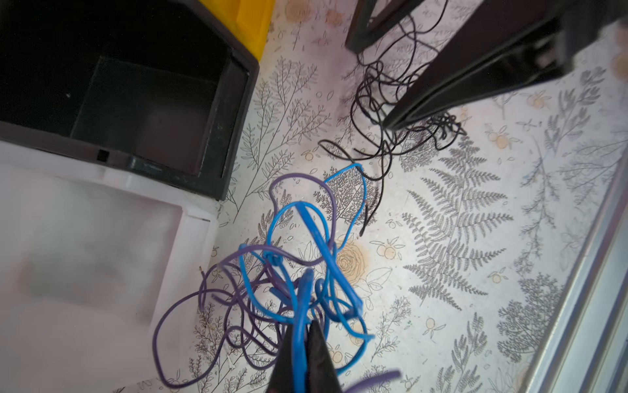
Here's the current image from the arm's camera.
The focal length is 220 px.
Guess how far pixel column 512, row 335 is from the lens.
A. 9.7 centimetres
B. 19.6 centimetres
Answer: B
Checking: how far is pixel column 222, row 96 from my camera right now?
A. 75.9 centimetres
B. 8.4 centimetres
C. 36.4 centimetres
D. 17.4 centimetres
Answer: D
What is the depth value of pixel column 504, row 233?
A. 32.7 centimetres
B. 20.7 centimetres
Answer: B
Give the depth of pixel column 465, row 239 relative to the camera.
A. 29.3 centimetres
B. 41.6 centimetres
C. 14.5 centimetres
D. 20.6 centimetres
Answer: D
Give the depth of pixel column 475, row 124 relative to the camera.
A. 14.8 centimetres
B. 22.1 centimetres
Answer: B
Depth estimate for pixel column 378, row 132, please.
A. 21.9 centimetres
B. 32.0 centimetres
C. 46.7 centimetres
D. 15.0 centimetres
Answer: A
is pixel column 269, row 223 closer than 10 centimetres to the camera
A. No
B. Yes
Answer: A
